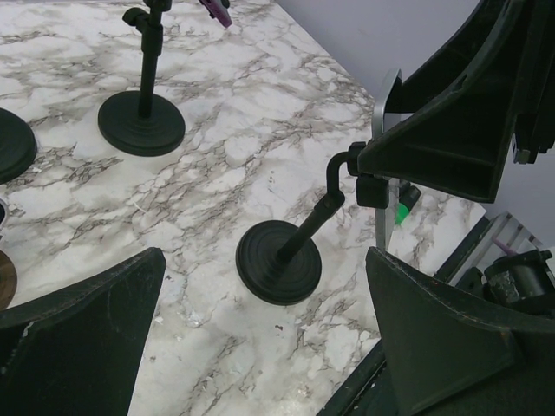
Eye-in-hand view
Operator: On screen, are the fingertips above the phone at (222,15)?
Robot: no
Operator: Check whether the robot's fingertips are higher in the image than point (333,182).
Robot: no
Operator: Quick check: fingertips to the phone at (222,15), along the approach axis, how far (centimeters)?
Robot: 25.2
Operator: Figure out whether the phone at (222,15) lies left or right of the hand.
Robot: left
